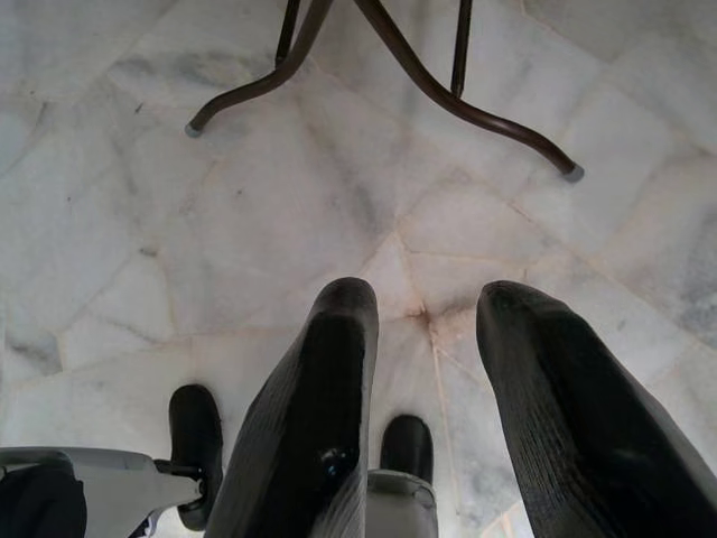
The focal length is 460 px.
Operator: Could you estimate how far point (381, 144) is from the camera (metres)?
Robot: 0.755 metres
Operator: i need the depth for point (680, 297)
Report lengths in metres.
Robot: 0.647 metres
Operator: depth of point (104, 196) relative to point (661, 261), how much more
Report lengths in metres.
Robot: 0.144 metres
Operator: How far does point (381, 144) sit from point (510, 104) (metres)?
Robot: 0.222 metres
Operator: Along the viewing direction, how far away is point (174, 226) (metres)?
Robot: 0.769 metres
